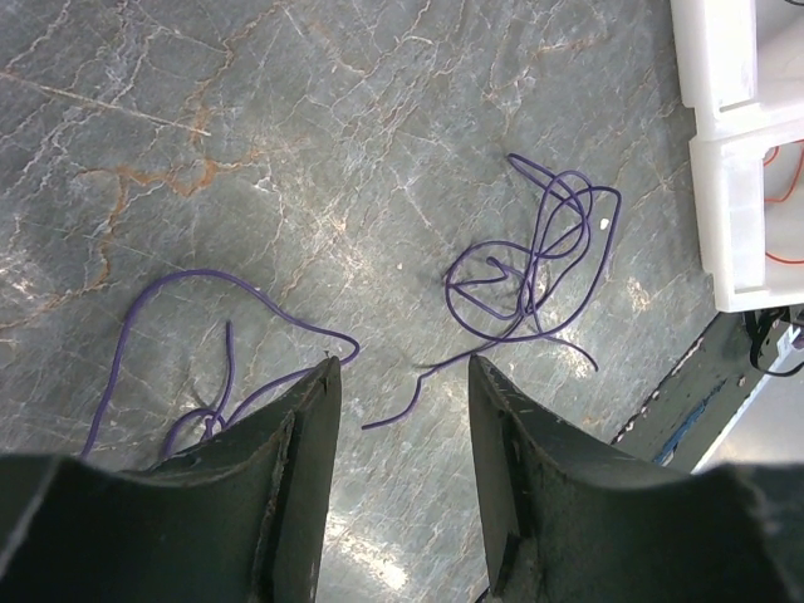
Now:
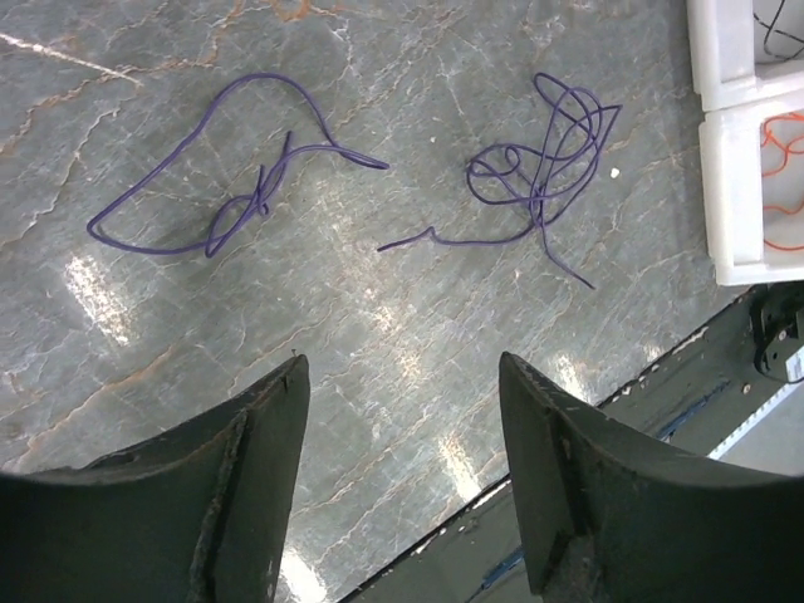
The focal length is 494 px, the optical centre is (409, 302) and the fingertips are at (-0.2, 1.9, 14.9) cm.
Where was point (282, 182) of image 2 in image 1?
[234, 380]
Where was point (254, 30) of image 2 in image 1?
[150, 221]
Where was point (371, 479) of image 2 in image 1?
out of view
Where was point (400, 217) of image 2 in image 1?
[377, 363]
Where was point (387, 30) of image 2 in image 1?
[322, 159]
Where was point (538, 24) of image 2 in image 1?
[504, 86]
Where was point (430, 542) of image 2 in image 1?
out of view
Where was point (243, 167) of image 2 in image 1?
[180, 383]
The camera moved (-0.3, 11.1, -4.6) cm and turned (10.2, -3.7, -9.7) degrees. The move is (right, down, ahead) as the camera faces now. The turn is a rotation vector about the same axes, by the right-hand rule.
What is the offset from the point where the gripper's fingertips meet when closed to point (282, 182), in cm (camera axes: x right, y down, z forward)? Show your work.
Same point in image 1: (234, 380)
Lens distortion: small
Corrected for the turn = (234, 380) rotated by (-10.2, 3.7, 9.7) degrees = (245, 441)
Shift in y = 441 - 182 = 259 px
Pixels from centre = 441 - 302 = 139 px
Depth = (focal length * move down - pixels from centre * move ahead) / shift = (494 * 11.1 - 139 * (-4.6)) / 259 = (5483.4 - (-639.4)) / 259 = 6122.8 / 259 = 23.6 cm
Right of the camera = (x - centre x) * depth / focal length = (282 - 409) * 23.6 / 494 = -6.1 cm
Down from the camera = (y - centre y) * depth / focal length = (182 - 302) * 23.6 / 494 = -5.7 cm
From the fingertips = (right, down, depth) - fingertips = (-6.1, -5.7, 23.6) - (-0.2, 1.9, 14.9) = (-5.9, -7.6, 8.7) cm
Between the fingers? no
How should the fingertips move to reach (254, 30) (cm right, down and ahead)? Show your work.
Same point in image 1: (150, 221)
Lens distortion: small
Corrected for the turn = (150, 221) rotated by (-10.2, 3.7, 9.7) degrees = (203, 273)
Shift in y = 273 - 30 = 243 px
Pixels from centre = 273 - 302 = -29 px
Depth = (focal length * move down - pixels from centre * move ahead) / shift = (494 * 11.1 - (-29) * (-4.6)) / 243 = (5483.4 - 133.4) / 243 = 5350 / 243 = 22.0 cm
Right of the camera ≈ -7.0 cm
Down from the camera ≈ -12.3 cm
From the fingertips = (right, down, depth) - fingertips = (-7.0, -12.3, 22.0) - (-0.2, 1.9, 14.9) = (-6.8, -14.2, 7.1) cm
Between the fingers? no
